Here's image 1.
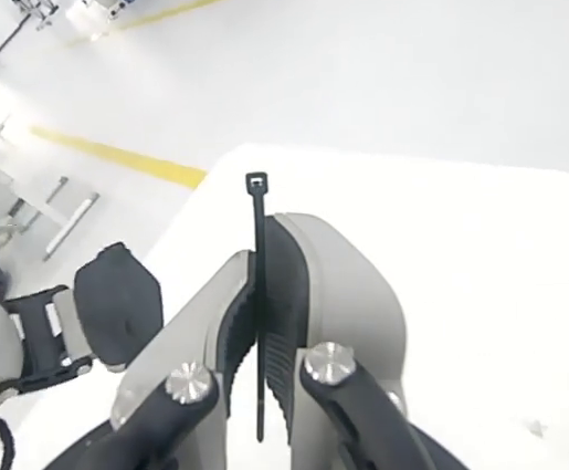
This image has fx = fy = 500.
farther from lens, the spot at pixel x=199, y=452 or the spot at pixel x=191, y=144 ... the spot at pixel x=191, y=144
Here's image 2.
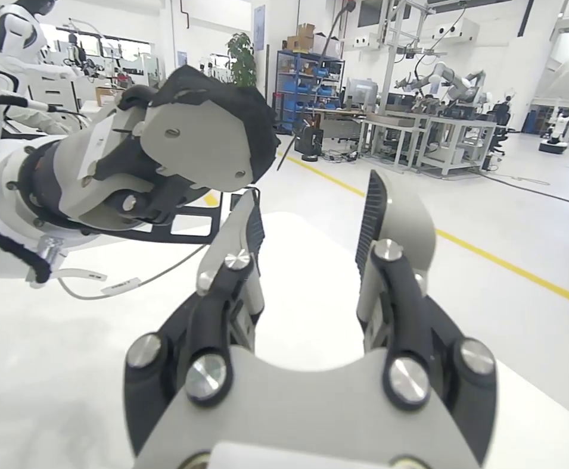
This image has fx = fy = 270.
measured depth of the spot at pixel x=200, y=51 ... 5709 mm
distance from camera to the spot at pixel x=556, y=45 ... 4122 mm
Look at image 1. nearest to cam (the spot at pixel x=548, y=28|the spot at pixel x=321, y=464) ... the spot at pixel x=321, y=464
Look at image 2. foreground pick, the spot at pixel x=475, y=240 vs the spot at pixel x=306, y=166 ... the spot at pixel x=475, y=240
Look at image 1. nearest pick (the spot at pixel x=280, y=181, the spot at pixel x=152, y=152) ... the spot at pixel x=280, y=181
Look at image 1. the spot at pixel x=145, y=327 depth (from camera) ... 239 mm
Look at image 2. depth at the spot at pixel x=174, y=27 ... 5409 mm
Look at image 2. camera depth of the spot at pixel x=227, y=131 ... 99 mm
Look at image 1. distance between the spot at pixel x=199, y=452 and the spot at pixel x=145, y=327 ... 167 mm
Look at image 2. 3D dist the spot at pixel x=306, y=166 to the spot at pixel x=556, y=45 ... 5717 mm
